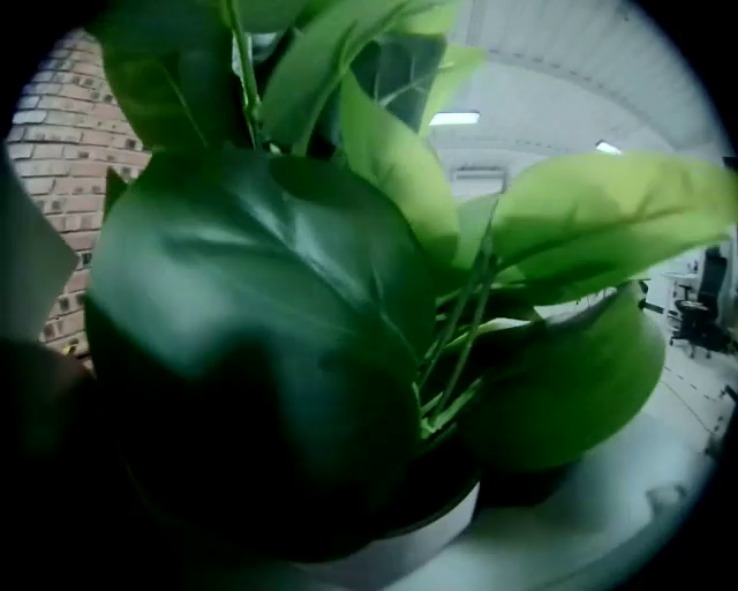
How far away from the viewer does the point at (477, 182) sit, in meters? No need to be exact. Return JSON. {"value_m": 3.31}
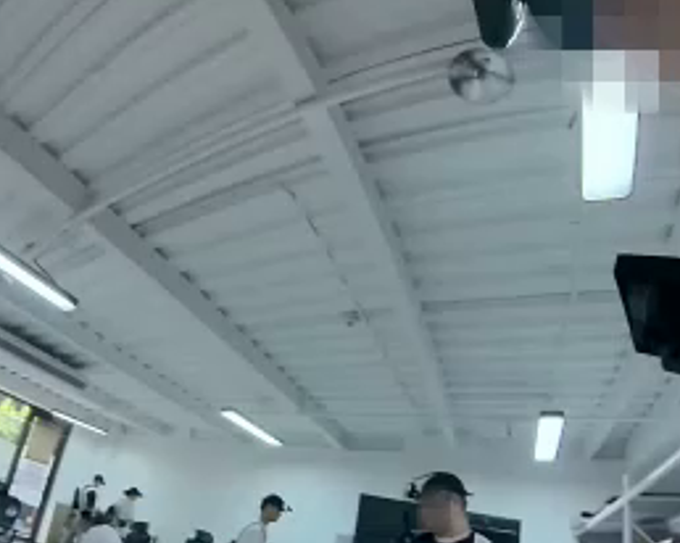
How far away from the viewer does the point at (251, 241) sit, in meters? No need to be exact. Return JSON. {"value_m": 2.61}
